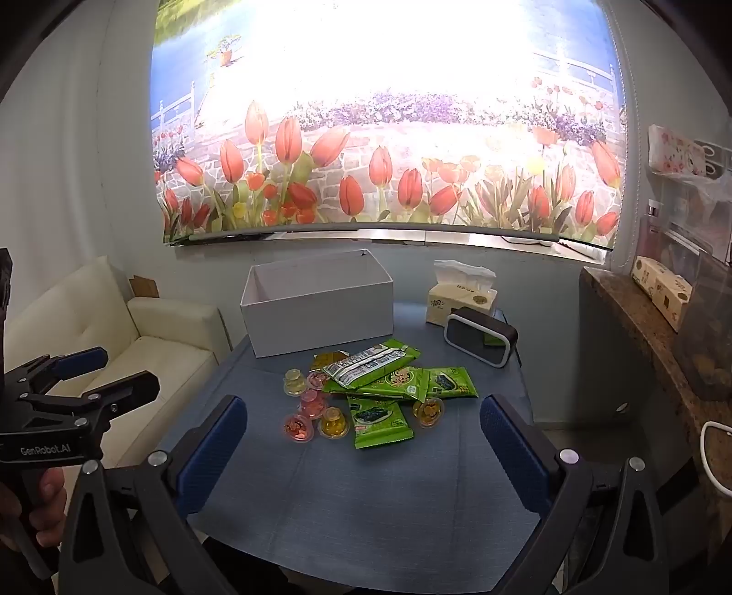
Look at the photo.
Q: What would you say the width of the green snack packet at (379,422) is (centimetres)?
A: 6.9 centimetres
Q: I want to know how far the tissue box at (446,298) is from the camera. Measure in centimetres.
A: 55.2 centimetres
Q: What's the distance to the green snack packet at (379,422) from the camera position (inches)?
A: 14.5 inches
